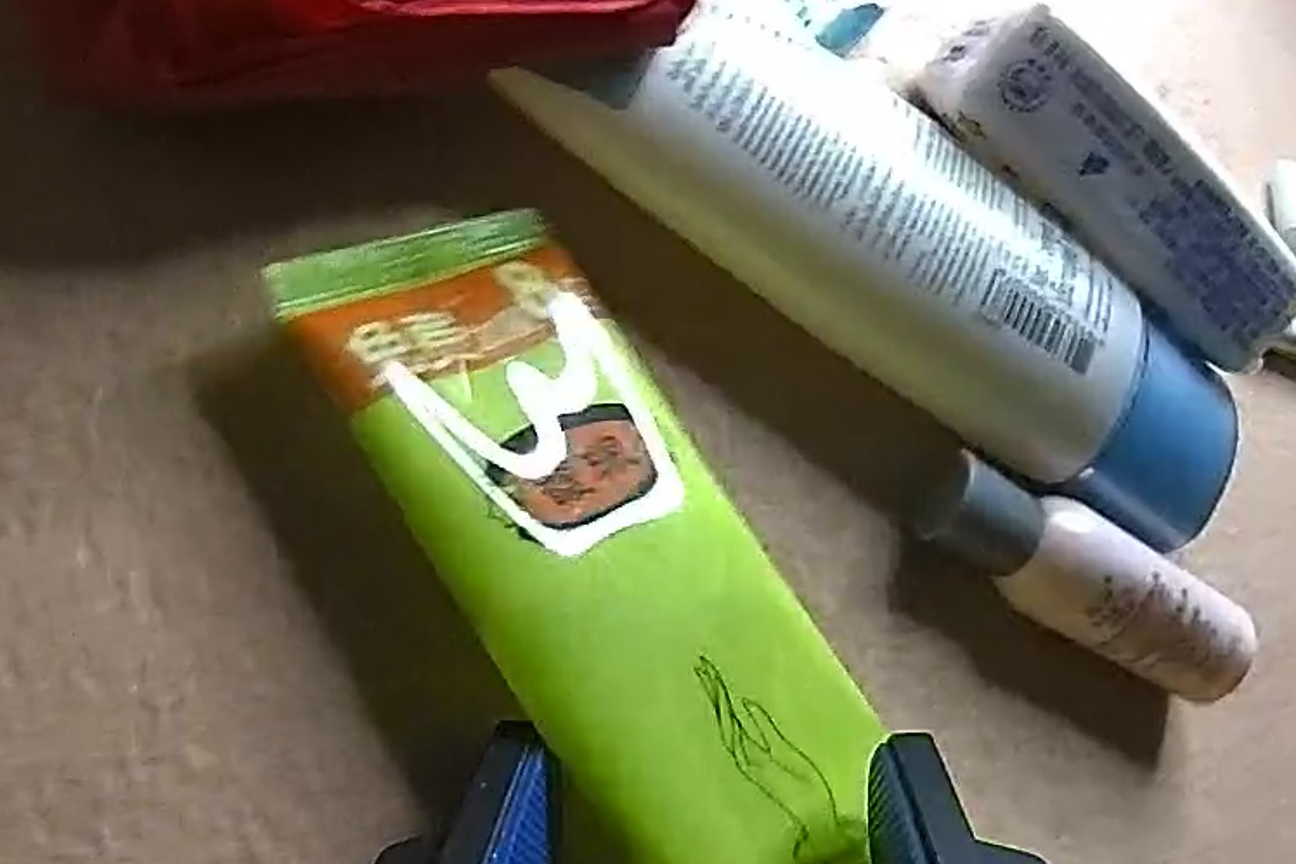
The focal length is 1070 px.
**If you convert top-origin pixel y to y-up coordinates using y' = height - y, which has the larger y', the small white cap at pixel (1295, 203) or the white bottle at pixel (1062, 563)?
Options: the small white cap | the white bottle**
the small white cap

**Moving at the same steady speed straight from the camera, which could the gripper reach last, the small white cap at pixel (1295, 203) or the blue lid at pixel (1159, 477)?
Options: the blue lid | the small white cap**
the small white cap

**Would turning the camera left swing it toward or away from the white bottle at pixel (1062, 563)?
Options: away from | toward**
away from

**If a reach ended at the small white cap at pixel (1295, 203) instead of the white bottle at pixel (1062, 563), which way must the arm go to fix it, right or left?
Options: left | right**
left

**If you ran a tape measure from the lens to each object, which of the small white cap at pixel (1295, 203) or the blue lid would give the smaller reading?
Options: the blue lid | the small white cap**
the blue lid

